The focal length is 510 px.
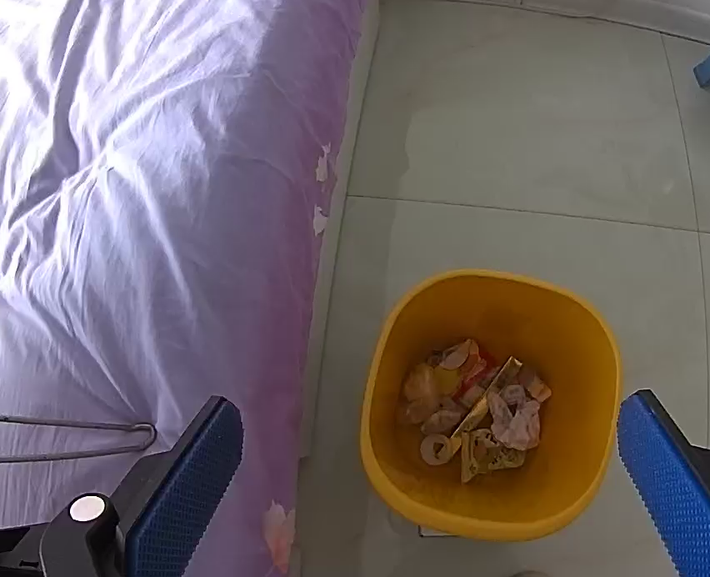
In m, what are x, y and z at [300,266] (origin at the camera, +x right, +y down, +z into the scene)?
(-0.045, -0.018, 0.421)

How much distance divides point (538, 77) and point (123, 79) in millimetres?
804

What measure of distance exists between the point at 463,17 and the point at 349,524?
1008mm

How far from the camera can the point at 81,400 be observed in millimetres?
336

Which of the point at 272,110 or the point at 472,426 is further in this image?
the point at 472,426

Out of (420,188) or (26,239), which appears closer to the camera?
(26,239)

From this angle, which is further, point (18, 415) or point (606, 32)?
point (606, 32)

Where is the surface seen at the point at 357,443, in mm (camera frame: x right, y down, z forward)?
(0, 235, 756)

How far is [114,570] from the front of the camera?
0.070 meters

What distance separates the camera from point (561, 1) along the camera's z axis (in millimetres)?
934

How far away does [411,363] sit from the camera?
0.594 metres

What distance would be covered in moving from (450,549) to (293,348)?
0.479 meters

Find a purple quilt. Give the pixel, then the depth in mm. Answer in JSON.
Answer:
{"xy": [99, 127], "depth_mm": 399}

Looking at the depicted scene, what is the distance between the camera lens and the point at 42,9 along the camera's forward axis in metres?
0.493

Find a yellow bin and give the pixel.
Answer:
(417,319)

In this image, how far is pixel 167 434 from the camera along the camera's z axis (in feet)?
1.071

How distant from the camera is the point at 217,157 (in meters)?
0.359

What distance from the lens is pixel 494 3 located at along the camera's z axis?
38.87 inches

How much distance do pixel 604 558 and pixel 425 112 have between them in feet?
2.756
